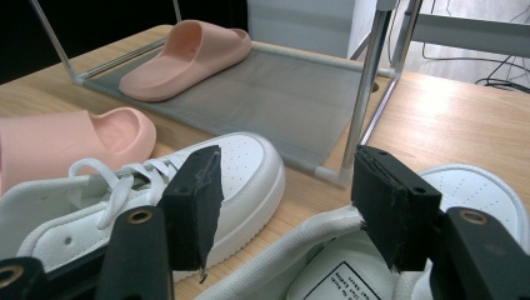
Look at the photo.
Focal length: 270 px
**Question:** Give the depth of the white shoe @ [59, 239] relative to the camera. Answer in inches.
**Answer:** 5.1

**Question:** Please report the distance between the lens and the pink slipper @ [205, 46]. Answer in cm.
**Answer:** 42.5

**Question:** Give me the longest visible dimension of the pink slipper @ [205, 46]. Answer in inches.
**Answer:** 8.3

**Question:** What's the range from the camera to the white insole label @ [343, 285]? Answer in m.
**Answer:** 0.145

